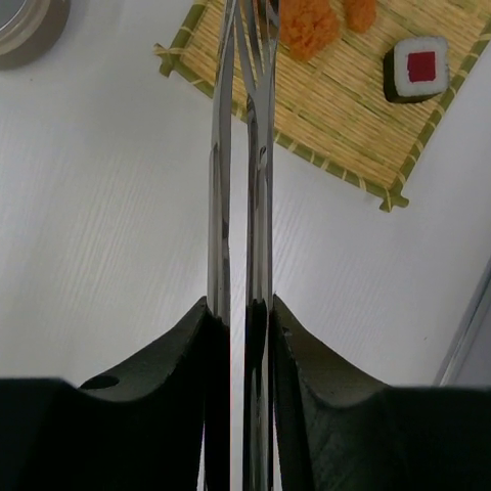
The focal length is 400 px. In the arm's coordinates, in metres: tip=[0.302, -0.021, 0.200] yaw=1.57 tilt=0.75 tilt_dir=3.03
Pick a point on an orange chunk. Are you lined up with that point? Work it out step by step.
Orange chunk: pixel (308, 26)
Spot straight below the gripper: (217, 245)
Error right in the image ≈ 0.060 m
Error up in the image ≈ 0.157 m
Image right, in the arm's axes = (cos(yaw), sin(yaw)) = (cos(1.57), sin(1.57)) = (0.001, 1.000)
Image up, in the arm's axes = (-sin(yaw), cos(yaw)) = (-1.000, 0.001)
Move = error right · image right + error up · image up = 0.060 · (0.001, 1.000) + 0.157 · (-1.000, 0.001) = (-0.157, 0.060) m
New position = tip + move = (0.302, -0.021) + (-0.157, 0.060) = (0.145, 0.039) m
Distance to move = √((-0.157)² + 0.060²) = 0.168 m
Lined up (within 0.02 m)? 0.168 ≥ 0.02, so no
